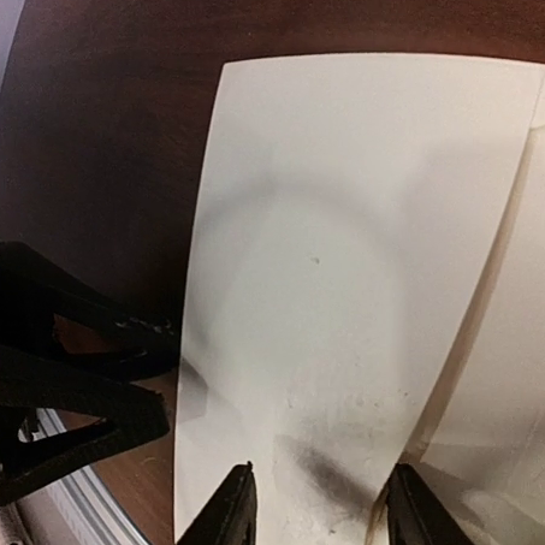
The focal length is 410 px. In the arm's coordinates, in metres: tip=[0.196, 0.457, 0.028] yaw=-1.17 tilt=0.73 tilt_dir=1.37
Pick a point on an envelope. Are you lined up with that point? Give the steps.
Envelope: at (442, 264)
Spot straight below the gripper: (344, 470)
Error right in the picture ≈ 0.024 m
Error up in the picture ≈ 0.055 m
Picture right, in the arm's axes = (cos(yaw), sin(yaw)) = (cos(-1.17), sin(-1.17)) = (0.390, -0.921)
Picture up, in the arm's axes = (-sin(yaw), cos(yaw)) = (0.921, 0.390)
Move = error right × picture right + error up × picture up = 0.024 × (0.390, -0.921) + 0.055 × (0.921, 0.390) = (0.060, -0.001) m
New position = tip + move = (0.196, 0.457) + (0.060, -0.001) = (0.256, 0.456) m
Distance to move = √(0.060² + (-0.001)²) = 0.060 m
Lined up (within 0.02 m)? 0.060 ≥ 0.02, so no
